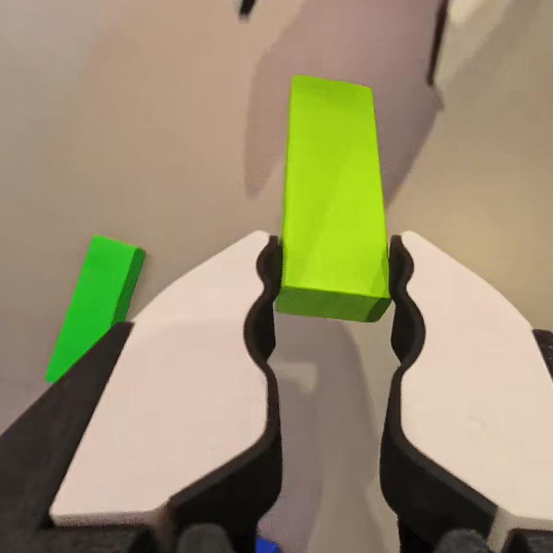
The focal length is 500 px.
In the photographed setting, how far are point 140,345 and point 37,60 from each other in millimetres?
331

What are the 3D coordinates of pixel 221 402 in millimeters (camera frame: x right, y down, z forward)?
(-8, 20, 80)

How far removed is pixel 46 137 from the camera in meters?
0.346

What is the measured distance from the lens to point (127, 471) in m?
0.071

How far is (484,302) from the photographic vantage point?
97 millimetres

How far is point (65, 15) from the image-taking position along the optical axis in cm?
35.2

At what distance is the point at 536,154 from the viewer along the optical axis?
0.281 metres

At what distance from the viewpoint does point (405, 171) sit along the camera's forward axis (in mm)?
296

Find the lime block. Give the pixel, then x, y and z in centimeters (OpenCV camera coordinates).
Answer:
(333, 189), at (1.8, -2.6, 14.6)

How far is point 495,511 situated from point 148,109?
32.4 cm

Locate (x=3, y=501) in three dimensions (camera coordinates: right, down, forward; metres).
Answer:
(-0.034, 0.028, 0.068)

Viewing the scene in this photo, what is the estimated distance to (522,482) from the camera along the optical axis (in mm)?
64

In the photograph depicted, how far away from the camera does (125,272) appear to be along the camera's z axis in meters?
0.310
